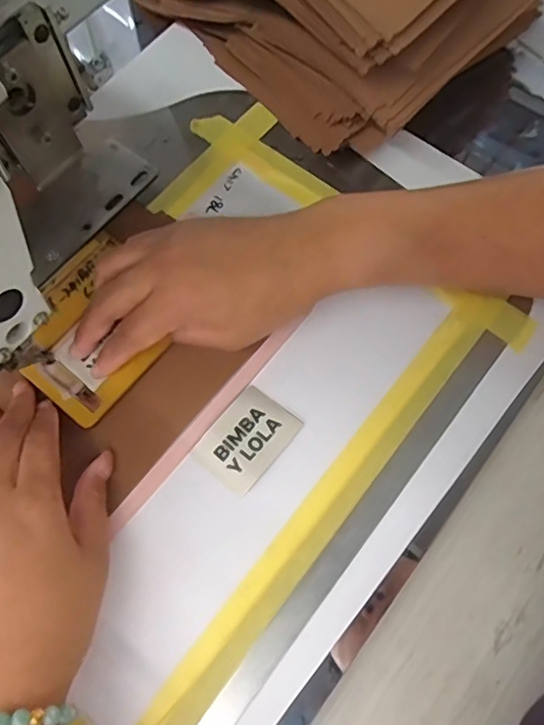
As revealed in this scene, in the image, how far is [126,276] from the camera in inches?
12.02

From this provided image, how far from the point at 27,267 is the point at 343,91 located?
234 millimetres

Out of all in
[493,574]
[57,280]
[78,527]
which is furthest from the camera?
[57,280]

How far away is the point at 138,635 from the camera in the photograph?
0.947 ft

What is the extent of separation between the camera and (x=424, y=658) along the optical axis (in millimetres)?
295

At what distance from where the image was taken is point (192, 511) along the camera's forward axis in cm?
30.6

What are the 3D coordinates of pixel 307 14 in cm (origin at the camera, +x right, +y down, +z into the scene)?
(2.1, -21.1, 32.9)

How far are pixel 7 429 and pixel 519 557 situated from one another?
0.30 meters

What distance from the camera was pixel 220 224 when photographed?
12.29 inches

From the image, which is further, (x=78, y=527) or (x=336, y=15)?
(x=336, y=15)

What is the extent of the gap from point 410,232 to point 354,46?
123mm

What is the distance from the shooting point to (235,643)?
28.8cm

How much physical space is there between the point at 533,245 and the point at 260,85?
0.23 m

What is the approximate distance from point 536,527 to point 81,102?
39.5cm

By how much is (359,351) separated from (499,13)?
0.26m

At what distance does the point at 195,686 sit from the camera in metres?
0.28

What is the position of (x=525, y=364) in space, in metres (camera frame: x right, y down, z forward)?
(0.162, 0.001, 0.348)

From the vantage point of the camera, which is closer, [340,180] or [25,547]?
[25,547]

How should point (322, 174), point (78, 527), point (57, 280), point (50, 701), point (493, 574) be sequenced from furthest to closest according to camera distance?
point (322, 174), point (57, 280), point (493, 574), point (78, 527), point (50, 701)

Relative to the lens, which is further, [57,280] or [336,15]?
[57,280]

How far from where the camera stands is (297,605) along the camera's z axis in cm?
30.1

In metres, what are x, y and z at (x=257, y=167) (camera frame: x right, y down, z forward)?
(-0.011, -0.142, 0.397)

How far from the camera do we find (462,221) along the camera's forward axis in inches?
11.42
